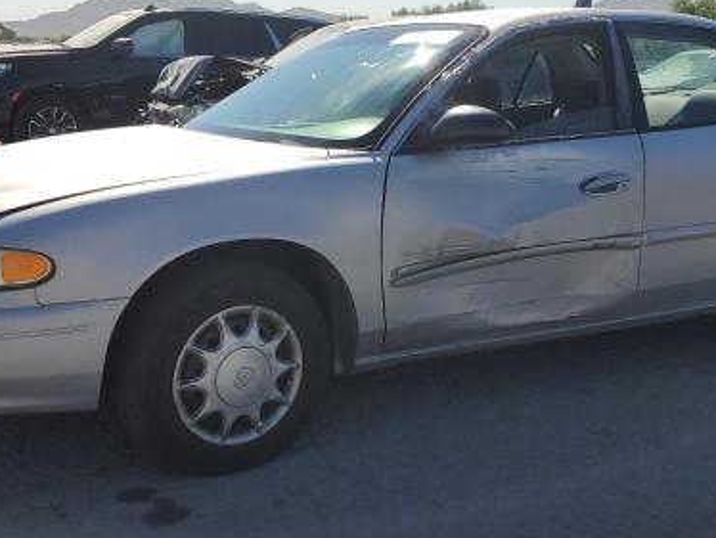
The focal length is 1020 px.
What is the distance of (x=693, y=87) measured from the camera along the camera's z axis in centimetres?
446

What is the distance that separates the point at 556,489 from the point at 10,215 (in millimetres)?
1955

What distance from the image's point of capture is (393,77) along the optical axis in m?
3.92

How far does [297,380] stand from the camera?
350cm

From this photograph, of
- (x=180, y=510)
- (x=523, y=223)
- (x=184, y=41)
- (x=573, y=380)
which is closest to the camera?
(x=180, y=510)

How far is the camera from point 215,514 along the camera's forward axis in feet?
10.4

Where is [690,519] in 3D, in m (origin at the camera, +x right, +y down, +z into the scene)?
(1.04, 0.78, 3.19)

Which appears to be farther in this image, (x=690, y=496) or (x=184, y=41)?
(x=184, y=41)

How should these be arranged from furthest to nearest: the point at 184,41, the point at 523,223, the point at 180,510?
the point at 184,41
the point at 523,223
the point at 180,510

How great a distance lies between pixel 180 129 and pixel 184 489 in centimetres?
166

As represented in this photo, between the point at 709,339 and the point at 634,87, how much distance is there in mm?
1521

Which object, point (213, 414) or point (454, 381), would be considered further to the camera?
point (454, 381)

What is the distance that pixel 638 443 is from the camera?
12.4 ft

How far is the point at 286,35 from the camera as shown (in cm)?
1153

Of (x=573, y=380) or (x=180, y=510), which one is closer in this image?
(x=180, y=510)

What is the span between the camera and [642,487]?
3413mm

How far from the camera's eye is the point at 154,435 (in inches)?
130

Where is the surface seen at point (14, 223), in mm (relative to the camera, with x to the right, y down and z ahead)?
(-1041, -140, 3106)

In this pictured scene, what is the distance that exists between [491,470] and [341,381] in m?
1.05

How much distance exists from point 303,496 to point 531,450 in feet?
2.94

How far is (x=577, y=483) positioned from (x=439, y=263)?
89 cm

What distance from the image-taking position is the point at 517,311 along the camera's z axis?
12.7 feet

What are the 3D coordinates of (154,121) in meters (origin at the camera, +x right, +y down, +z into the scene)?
(-1.63, -1.18, 8.18)
